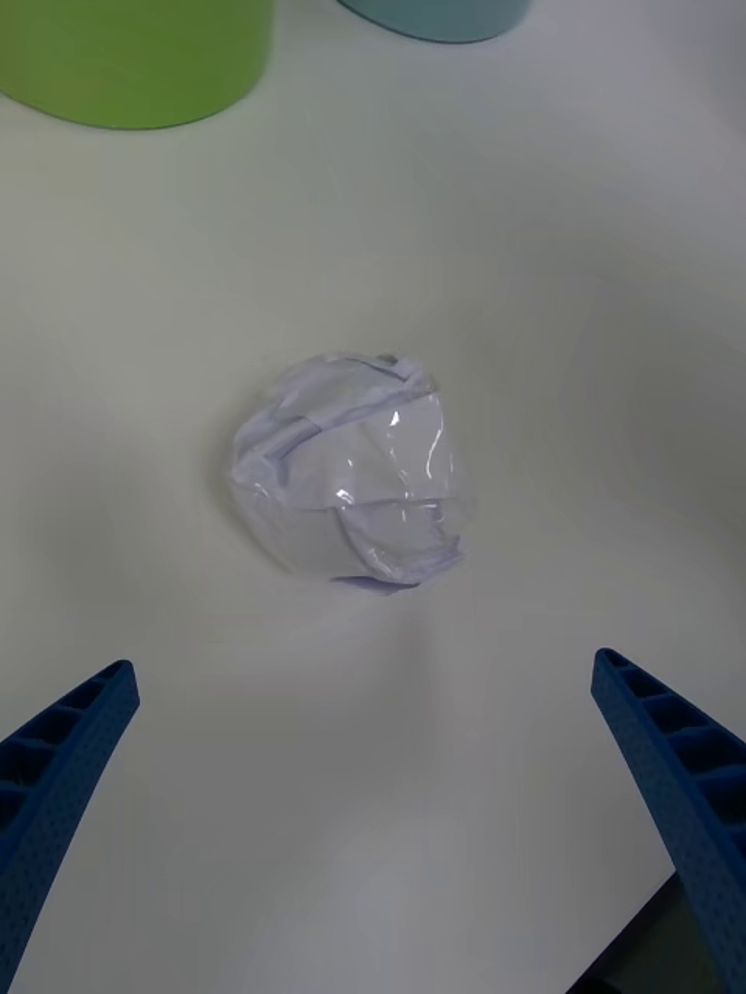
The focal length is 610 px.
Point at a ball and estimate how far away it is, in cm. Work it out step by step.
Location: (350, 474)
Edges: (229, 472), (457, 472)
Size in the image = 457 − 229 = 228 px
Real size ≈ 6.8 cm
Distance = focal length × real size ÷ size in the image = 610 × 6.8 ÷ 228 = 18.2 cm
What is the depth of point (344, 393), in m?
0.178
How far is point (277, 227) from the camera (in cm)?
27.1
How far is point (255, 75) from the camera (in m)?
0.285
